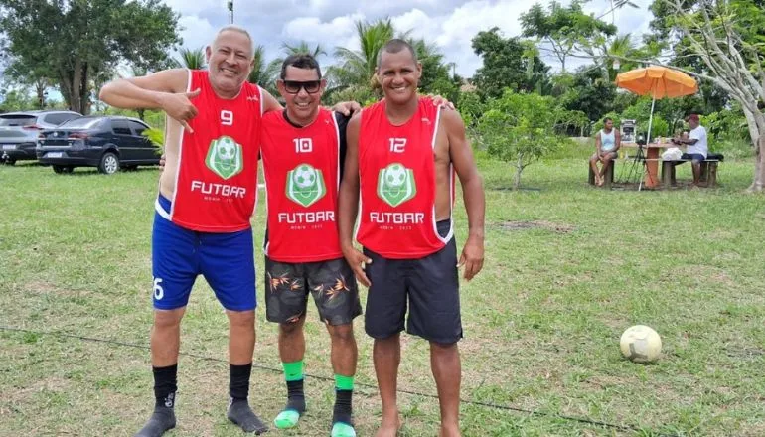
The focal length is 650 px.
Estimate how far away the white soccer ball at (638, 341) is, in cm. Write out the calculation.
Endpoints: (619, 343), (662, 343)
Actual size ~ 26.6 cm
Size in the image = 662 - 619 = 43 px
Depth = focal length * actual size / size in the image = 650 * 26.6 / 43 = 402.1 cm
